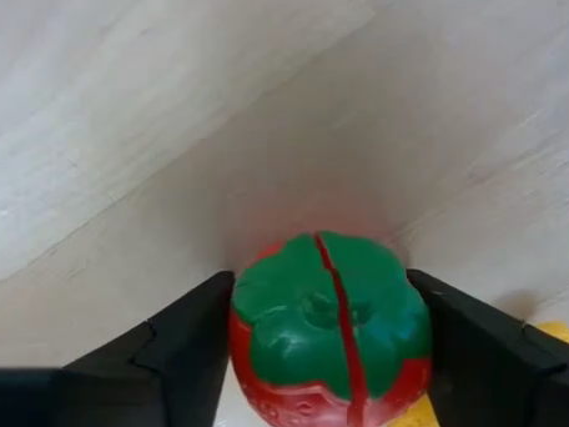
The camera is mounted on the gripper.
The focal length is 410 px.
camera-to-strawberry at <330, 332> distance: 7.9 cm
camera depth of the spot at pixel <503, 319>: 7.3 cm
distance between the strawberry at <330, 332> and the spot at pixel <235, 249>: 4.4 cm
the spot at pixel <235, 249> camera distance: 11.4 cm
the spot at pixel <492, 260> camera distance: 11.9 cm
